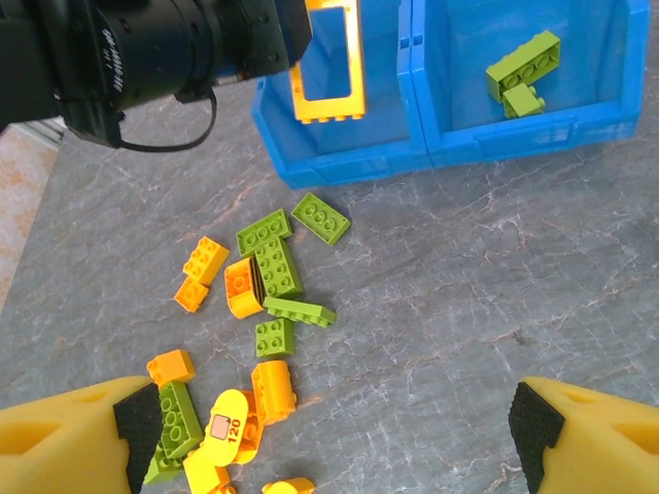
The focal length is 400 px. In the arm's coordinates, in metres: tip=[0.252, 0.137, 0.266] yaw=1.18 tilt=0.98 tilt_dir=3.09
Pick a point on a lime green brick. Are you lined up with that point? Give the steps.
Lime green brick: at (536, 57)
Spot straight below the gripper: (484, 422)
Error right in the image ≈ 0.097 m
Error up in the image ≈ 0.302 m
Image right, in the arm's axes = (cos(yaw), sin(yaw)) = (cos(1.18), sin(1.18)) = (0.381, 0.925)
Image up, in the arm's axes = (-sin(yaw), cos(yaw)) = (-0.925, 0.381)
Move = error right × image right + error up × image up = 0.097 × (0.381, 0.925) + 0.302 × (-0.925, 0.381) = (-0.242, 0.205) m
Goal = tip + move = (0.252, 0.137) + (-0.242, 0.205) = (0.010, 0.342) m
Distance to move = √((-0.242)² + 0.205²) = 0.317 m
Lined up (within 0.02 m)? 0.317 ≥ 0.02, so no
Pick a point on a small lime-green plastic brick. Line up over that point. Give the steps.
Small lime-green plastic brick: at (275, 337)
Spot straight below the gripper: (484, 422)
Error right in the image ≈ -0.174 m
Error up in the image ≈ 0.076 m
Image right, in the arm's axes = (cos(yaw), sin(yaw)) = (cos(1.18), sin(1.18)) = (0.381, 0.925)
Image up, in the arm's axes = (-sin(yaw), cos(yaw)) = (-0.925, 0.381)
Move = error right × image right + error up × image up = -0.174 × (0.381, 0.925) + 0.076 × (-0.925, 0.381) = (-0.137, -0.132) m
Goal = tip + move = (0.252, 0.137) + (-0.137, -0.132) = (0.115, 0.005) m
Distance to move = √((-0.137)² + (-0.132)²) = 0.190 m
Lined up to begin with (within 0.02 m)? 0.190 ≥ 0.02, so no
